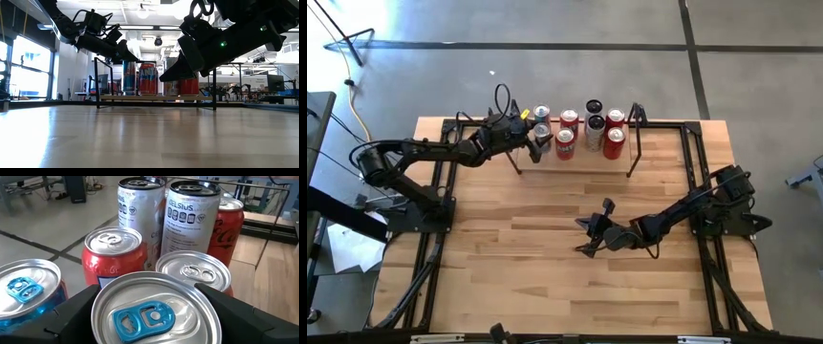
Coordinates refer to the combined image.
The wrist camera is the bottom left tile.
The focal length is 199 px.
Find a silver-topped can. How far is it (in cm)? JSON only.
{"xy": [193, 272], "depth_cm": 14.8}
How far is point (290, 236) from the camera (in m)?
0.49
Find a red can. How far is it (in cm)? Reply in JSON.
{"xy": [114, 254], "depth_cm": 17.2}
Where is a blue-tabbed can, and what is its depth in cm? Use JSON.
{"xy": [16, 294], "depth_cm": 11.1}
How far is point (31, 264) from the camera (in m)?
0.14
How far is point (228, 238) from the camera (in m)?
0.26
